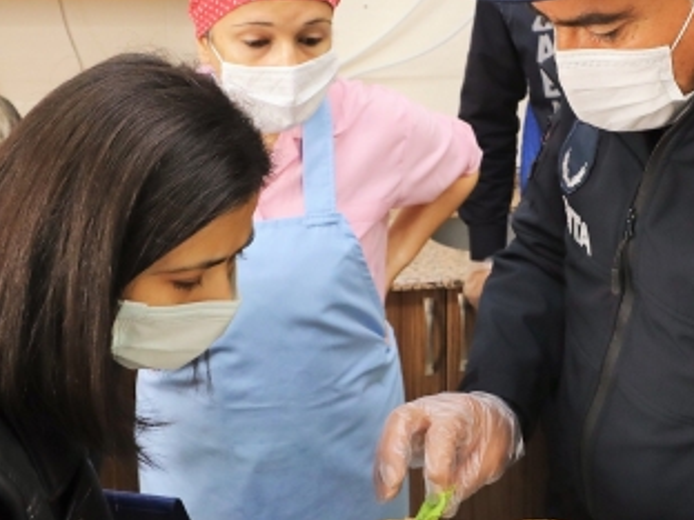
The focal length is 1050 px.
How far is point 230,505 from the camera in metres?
1.59

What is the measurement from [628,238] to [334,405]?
1.99 ft

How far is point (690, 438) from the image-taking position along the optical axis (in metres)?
1.09

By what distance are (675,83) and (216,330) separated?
0.52 m

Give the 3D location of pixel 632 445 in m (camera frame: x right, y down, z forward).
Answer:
(0.32, 0.21, 1.15)

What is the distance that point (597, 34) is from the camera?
40.3 inches

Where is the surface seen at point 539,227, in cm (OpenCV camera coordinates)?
(27, -4, 144)

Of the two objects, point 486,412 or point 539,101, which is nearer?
point 486,412

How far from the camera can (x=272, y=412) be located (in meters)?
1.57

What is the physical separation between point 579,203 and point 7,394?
69cm

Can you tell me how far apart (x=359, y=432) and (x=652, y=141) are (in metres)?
0.69

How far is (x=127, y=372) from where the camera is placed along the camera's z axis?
1.09 meters

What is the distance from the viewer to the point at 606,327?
3.91 ft

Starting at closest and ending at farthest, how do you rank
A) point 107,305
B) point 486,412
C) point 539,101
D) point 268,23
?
point 107,305 → point 486,412 → point 268,23 → point 539,101

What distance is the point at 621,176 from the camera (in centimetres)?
118

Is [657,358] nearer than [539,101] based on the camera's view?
Yes

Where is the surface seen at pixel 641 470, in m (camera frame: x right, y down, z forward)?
(0.33, 0.23, 1.15)

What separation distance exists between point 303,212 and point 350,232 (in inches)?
3.0

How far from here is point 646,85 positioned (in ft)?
3.36

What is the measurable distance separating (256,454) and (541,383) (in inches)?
16.9

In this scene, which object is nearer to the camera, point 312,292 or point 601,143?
point 601,143

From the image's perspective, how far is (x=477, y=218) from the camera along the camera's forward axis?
2333 millimetres

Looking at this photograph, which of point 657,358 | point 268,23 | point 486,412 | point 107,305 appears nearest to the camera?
point 107,305
